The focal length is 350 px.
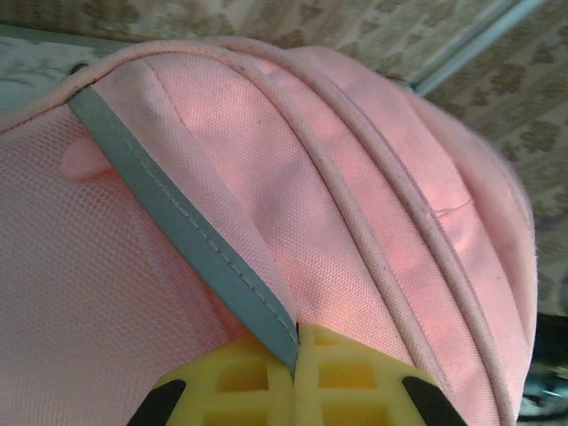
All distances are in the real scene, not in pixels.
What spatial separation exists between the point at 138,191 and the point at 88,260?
0.113ft

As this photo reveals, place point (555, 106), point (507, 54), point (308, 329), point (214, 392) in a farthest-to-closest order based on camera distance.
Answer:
point (507, 54), point (555, 106), point (308, 329), point (214, 392)

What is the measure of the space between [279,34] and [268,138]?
542 millimetres

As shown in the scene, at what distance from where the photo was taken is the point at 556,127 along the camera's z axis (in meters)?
0.670

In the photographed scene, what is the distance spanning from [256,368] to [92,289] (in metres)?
0.055

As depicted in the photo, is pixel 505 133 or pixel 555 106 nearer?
pixel 555 106

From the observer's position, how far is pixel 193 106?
10.0cm

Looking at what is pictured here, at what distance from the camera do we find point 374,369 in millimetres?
67

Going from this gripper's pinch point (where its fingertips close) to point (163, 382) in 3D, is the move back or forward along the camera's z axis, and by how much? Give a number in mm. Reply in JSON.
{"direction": "back", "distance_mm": 30}

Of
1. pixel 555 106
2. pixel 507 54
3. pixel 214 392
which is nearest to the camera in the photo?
pixel 214 392

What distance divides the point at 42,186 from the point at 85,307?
0.036m

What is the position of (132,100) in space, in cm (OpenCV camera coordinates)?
(-4.2, -3.1, 9.3)

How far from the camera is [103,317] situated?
96 mm

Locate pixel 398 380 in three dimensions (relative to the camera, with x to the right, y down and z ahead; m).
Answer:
(0.020, 0.030, 0.063)

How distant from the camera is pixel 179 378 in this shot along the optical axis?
65 millimetres

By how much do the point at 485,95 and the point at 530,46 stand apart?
0.377 feet

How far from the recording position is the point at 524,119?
28.00 inches

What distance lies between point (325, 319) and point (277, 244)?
0.025 meters

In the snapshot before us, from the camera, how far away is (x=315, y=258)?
0.100m

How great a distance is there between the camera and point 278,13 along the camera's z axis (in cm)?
53.4

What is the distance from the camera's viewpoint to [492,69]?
74.7 cm

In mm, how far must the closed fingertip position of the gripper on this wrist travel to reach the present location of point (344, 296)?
19

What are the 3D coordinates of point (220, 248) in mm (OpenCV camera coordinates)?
(-14, 8, 75)

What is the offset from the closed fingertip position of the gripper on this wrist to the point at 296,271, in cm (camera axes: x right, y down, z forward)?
(0.1, -1.8, 0.3)

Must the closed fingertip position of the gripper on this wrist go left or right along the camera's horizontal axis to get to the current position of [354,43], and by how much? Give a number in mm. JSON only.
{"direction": "right", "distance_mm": 129}
